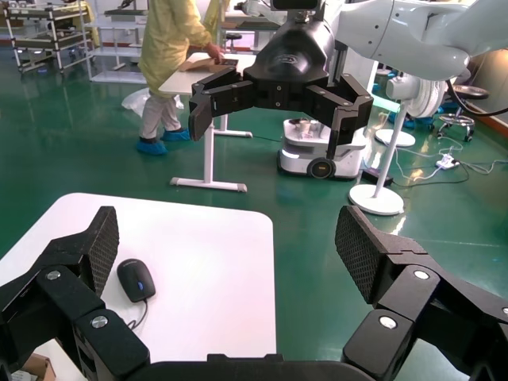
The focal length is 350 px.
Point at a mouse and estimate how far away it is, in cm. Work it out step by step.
Position in the image: (135, 279)
Edges: (122, 287), (150, 273)
Apparent size = sqrt((150 - 122)**2 + (287 - 273)**2) = 31 px
Physical size ~ 6.0 cm
Depth = focal length * physical size / apparent size = 350 * 6.0 / 31 = 67.7 cm
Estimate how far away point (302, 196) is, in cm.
256.5
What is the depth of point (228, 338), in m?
0.614
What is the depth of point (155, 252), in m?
0.793
